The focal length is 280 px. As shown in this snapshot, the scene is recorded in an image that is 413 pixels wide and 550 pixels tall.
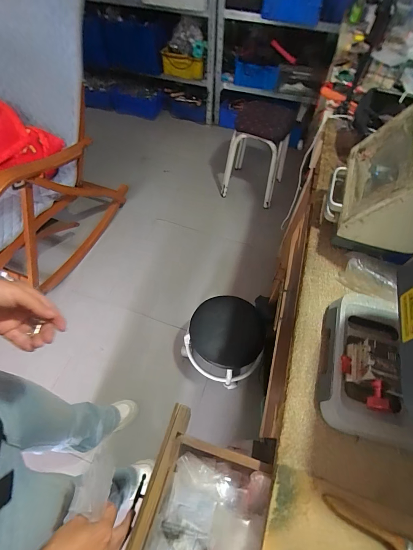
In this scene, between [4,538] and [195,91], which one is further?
[195,91]

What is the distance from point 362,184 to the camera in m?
0.60

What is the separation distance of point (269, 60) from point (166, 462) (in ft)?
8.05

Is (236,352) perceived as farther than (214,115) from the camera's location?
No

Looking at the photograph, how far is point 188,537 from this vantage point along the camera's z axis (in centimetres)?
42.7

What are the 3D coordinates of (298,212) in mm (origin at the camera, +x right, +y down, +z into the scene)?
(413, -282, 1255)

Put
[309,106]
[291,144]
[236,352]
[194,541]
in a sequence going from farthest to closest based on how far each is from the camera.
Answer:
[291,144] > [309,106] > [236,352] > [194,541]

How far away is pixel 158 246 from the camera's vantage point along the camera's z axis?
166.9cm

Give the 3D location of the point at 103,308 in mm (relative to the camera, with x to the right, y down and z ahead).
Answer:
(-498, 165, 1357)

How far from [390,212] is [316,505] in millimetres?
470

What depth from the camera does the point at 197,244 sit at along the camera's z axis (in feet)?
5.40

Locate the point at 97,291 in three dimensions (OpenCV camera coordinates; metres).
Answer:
(-0.553, 0.082, 1.426)

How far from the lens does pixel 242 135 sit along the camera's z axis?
145.2cm

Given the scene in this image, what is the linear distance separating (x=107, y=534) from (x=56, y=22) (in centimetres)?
155.0

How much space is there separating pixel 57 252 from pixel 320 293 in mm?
1456

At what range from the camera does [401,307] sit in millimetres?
357

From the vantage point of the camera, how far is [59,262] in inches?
60.44

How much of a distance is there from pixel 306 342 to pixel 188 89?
215.5cm

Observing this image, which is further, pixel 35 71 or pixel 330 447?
pixel 35 71

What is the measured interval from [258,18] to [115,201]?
4.562ft

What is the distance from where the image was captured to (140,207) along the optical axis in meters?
1.80

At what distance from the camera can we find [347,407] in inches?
16.39

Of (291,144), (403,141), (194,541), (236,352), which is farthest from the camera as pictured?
(291,144)
